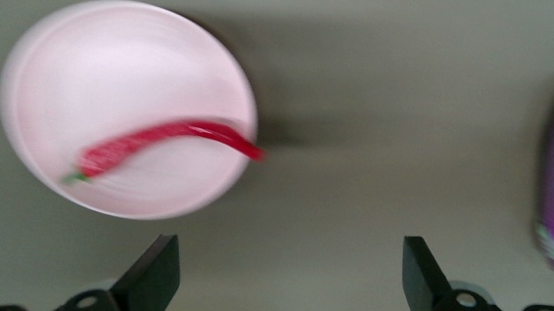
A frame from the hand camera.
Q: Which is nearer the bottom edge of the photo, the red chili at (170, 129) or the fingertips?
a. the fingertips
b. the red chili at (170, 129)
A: a
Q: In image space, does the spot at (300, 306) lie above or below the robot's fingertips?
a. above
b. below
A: b
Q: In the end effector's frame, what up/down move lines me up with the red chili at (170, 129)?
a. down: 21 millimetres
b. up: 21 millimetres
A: b
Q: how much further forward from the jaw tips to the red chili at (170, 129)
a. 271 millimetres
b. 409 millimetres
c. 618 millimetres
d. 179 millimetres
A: d
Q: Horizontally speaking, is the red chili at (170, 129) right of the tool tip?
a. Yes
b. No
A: b
